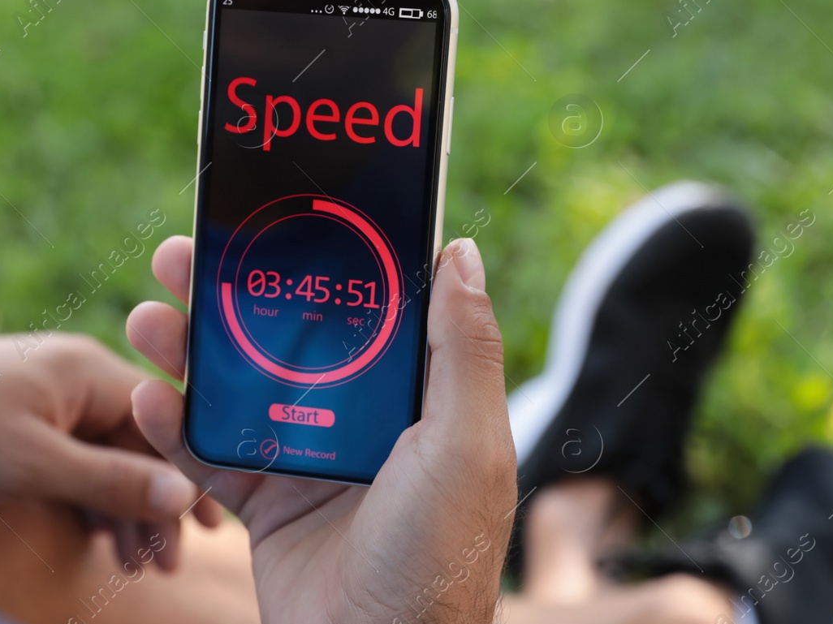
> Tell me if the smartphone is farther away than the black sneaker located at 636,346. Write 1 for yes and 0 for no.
0
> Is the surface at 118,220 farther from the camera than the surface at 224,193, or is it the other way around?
The surface at 118,220.
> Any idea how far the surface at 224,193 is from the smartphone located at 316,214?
Close to 3.3 cm.
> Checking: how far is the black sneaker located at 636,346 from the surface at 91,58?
About 34.7 cm.
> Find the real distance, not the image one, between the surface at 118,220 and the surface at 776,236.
I'd say 34.8 cm.
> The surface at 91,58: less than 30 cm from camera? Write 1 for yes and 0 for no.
0
